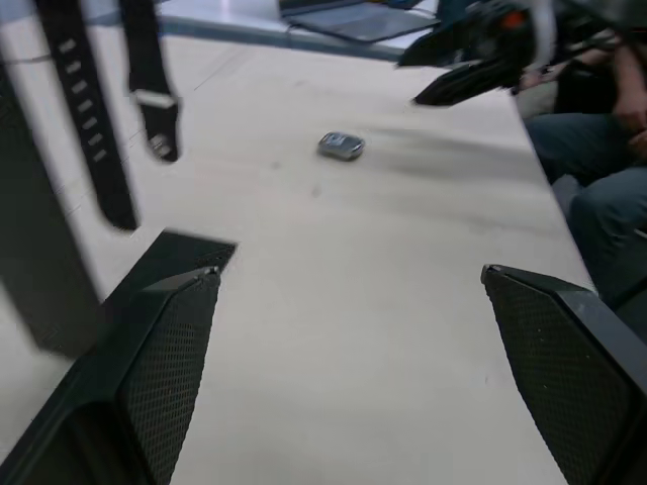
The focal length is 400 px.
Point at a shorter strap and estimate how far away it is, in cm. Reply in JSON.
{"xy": [153, 81], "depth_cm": 16.7}
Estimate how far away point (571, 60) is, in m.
0.345
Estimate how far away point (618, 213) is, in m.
0.881
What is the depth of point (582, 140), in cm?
95.4
